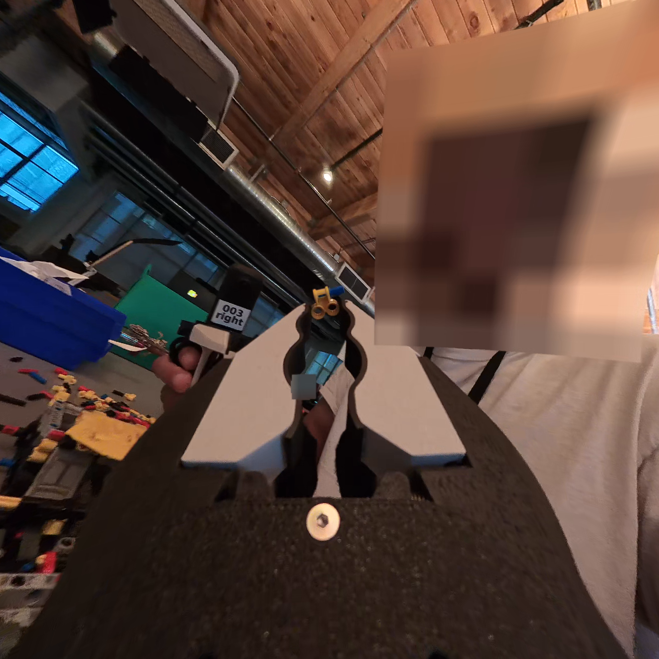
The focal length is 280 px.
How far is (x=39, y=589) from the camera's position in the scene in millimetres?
122

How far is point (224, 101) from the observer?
669 millimetres

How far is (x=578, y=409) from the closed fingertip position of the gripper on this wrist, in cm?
29.3

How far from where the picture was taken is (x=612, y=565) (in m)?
0.215

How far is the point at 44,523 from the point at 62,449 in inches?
1.93

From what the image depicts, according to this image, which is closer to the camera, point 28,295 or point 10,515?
point 10,515

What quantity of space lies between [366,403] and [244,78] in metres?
4.127

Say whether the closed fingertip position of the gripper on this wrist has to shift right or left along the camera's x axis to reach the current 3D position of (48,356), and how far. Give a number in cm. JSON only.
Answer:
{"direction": "left", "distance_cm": 43.2}

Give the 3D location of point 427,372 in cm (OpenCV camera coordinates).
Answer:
(3.2, 1.4, 8.9)

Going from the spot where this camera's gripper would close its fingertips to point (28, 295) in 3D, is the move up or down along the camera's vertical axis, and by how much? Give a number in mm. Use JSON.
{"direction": "up", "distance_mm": 35}

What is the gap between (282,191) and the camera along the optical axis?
4.410m

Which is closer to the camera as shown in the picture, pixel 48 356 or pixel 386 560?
pixel 386 560

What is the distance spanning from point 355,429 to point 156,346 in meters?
1.281

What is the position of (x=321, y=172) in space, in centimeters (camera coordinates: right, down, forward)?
(-10.2, -207.5, 364.6)

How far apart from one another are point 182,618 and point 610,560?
0.329 meters

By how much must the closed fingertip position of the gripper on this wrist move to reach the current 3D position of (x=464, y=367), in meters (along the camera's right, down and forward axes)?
(0.175, 0.064, 0.206)

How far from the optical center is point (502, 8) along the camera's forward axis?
1686 millimetres

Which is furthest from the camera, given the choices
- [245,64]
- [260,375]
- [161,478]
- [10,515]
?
[245,64]

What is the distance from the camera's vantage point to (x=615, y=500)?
0.228 metres

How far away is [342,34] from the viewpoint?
7.215 ft

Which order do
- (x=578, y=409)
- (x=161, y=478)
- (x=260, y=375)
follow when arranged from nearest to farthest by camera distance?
(x=161, y=478) → (x=260, y=375) → (x=578, y=409)

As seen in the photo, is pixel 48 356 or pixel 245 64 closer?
pixel 48 356

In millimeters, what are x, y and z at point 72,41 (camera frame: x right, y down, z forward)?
(-3210, -3610, 3459)

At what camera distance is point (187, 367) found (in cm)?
24.7

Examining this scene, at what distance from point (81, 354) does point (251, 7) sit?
3.400m

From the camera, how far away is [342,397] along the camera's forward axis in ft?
1.516

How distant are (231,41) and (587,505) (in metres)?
4.059
